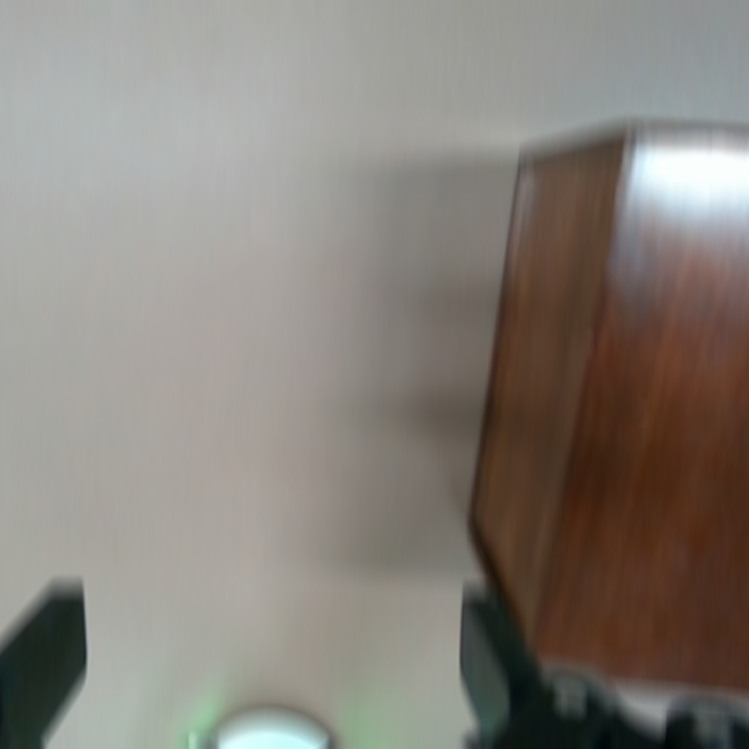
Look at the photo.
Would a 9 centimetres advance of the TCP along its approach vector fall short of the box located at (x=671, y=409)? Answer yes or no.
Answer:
yes
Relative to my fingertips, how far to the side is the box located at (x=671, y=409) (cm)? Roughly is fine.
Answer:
21 centimetres right
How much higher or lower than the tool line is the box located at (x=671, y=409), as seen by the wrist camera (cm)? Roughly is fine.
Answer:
3 centimetres up
